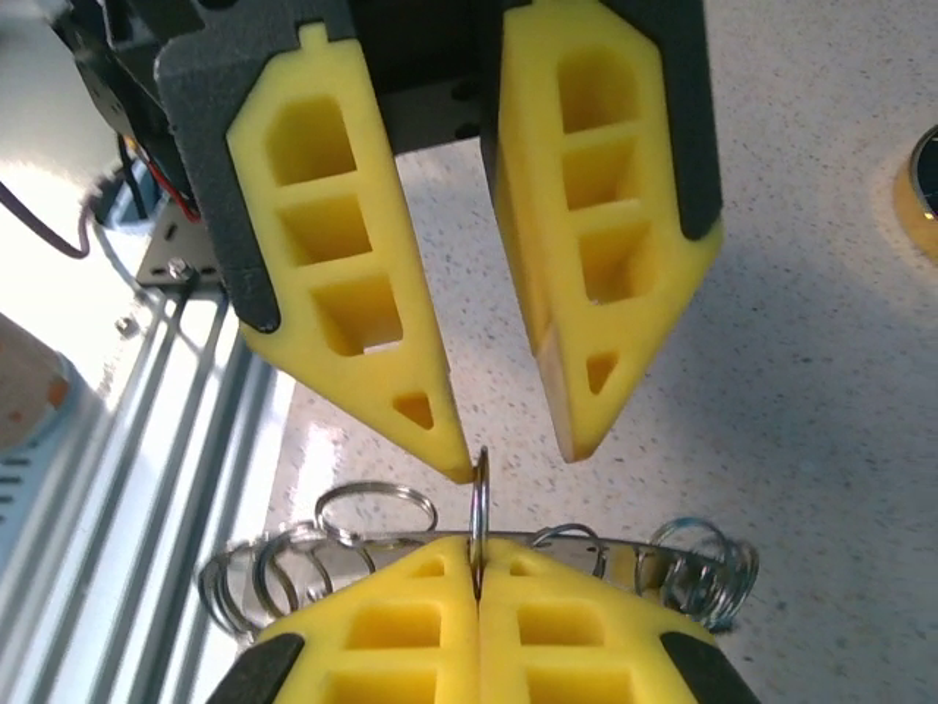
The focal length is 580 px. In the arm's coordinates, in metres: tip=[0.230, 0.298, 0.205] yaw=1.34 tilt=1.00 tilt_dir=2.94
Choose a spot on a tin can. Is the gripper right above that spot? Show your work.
Tin can: at (34, 370)
Spot straight below the gripper: (500, 655)
Offset right in the picture ~ -0.256 m
Offset up in the picture ~ 0.140 m
Picture right, in the arm's axes = (cos(yaw), sin(yaw)) = (cos(1.34), sin(1.34)) = (0.229, 0.973)
Picture up, in the arm's axes = (-sin(yaw), cos(yaw)) = (-0.973, 0.229)
Move = offset right * picture right + offset up * picture up = -0.256 * (0.229, 0.973) + 0.140 * (-0.973, 0.229) = (-0.195, -0.217) m
New position = tip + move = (0.230, 0.298) + (-0.195, -0.217) = (0.035, 0.081) m
Distance to move = sqrt((-0.195)**2 + (-0.217)**2) = 0.292 m
Lined up (within 0.02 m)? 0.292 >= 0.02, so no
